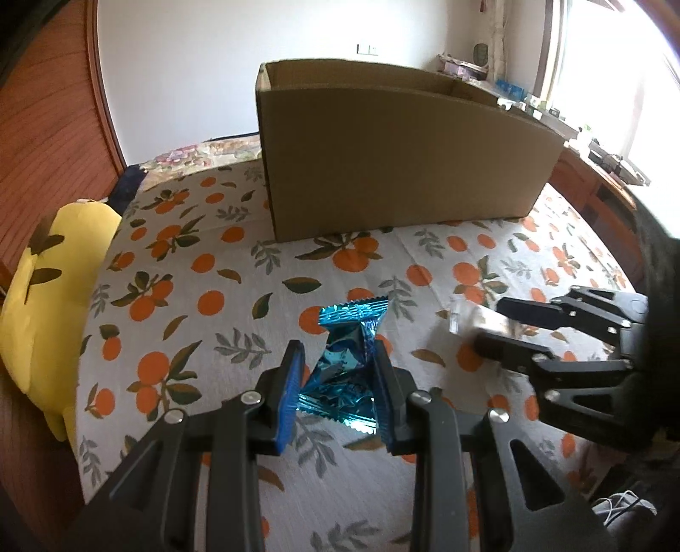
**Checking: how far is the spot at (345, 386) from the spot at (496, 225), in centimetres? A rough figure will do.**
24 centimetres.

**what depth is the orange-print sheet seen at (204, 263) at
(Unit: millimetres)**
186 millimetres.

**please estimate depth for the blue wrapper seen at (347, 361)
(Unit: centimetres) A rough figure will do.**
11 centimetres.

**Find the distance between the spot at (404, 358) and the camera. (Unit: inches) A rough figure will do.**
6 inches.

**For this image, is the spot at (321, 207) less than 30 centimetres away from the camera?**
Yes.

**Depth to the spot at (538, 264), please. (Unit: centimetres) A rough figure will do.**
21 centimetres.

